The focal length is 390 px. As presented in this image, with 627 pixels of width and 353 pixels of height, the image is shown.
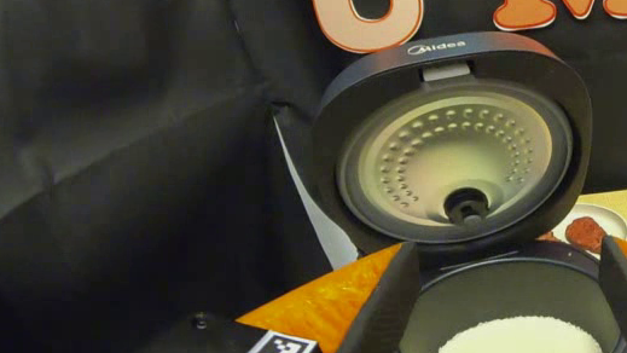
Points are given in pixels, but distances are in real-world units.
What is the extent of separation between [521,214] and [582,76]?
1.452 ft

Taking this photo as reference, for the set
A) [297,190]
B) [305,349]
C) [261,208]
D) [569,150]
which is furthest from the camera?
[297,190]

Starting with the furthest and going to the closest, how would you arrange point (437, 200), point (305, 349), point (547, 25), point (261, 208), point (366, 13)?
point (261, 208)
point (366, 13)
point (547, 25)
point (437, 200)
point (305, 349)

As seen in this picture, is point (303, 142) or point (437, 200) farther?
point (303, 142)

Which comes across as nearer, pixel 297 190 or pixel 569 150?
pixel 569 150

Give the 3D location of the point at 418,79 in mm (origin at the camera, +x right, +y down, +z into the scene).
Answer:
(67, -72, 237)

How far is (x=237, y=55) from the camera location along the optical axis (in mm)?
1019

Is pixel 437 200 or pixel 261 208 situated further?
pixel 261 208

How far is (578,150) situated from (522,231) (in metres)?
0.121

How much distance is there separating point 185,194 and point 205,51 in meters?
0.384

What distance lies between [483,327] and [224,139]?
76.0cm

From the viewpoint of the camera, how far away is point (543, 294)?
0.352 meters

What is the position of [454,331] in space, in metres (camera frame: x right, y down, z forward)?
(0.137, 0.211, 0.402)

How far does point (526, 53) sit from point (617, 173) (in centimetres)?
63.0

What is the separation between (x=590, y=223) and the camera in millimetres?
537

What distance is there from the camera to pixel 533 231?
34.7 centimetres

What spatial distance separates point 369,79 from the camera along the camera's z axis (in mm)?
245

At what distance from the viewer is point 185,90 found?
86.4 cm

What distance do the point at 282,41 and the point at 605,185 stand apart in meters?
0.905

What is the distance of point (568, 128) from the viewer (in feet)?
0.835

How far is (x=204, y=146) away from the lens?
0.913 metres

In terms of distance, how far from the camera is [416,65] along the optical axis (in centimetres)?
22.9

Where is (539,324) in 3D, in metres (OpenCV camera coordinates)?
(0.226, 0.209, 0.365)
